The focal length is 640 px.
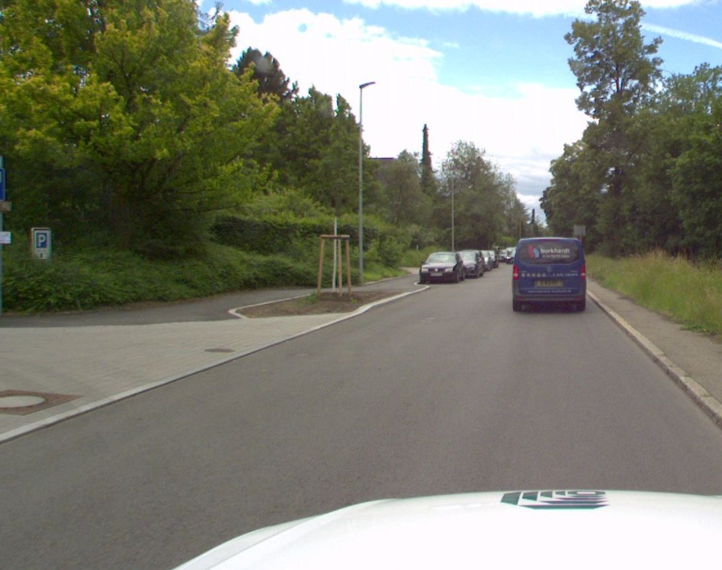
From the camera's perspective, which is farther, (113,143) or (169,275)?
(169,275)

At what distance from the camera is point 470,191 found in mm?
66898

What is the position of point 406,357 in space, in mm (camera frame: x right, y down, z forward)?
(725, 1033, 9425)

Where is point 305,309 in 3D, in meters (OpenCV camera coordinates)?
(-1.13, 0.55, 16.54)

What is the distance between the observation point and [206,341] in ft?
37.9

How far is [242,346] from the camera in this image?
1116 centimetres

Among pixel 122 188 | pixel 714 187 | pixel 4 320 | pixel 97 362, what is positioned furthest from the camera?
pixel 714 187

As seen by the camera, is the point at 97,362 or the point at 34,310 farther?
the point at 34,310

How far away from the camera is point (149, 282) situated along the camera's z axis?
719 inches

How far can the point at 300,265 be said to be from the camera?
81.5 ft

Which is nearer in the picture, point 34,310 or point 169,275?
point 34,310

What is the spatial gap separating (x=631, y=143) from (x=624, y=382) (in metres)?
38.2

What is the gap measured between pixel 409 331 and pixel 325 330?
168cm

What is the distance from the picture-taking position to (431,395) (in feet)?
22.5

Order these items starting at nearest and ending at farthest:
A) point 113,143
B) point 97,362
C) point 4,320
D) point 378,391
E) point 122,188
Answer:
point 378,391
point 97,362
point 4,320
point 113,143
point 122,188

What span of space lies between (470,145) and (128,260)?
57.9 meters

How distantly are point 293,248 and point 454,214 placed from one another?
44.9m

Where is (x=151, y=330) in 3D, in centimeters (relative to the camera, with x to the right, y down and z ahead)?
(-347, 76, 1302)

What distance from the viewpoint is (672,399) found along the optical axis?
234 inches

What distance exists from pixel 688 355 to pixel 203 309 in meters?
11.4

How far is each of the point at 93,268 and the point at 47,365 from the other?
27.1ft

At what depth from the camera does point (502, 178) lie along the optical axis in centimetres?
7348

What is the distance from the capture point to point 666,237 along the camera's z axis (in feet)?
167
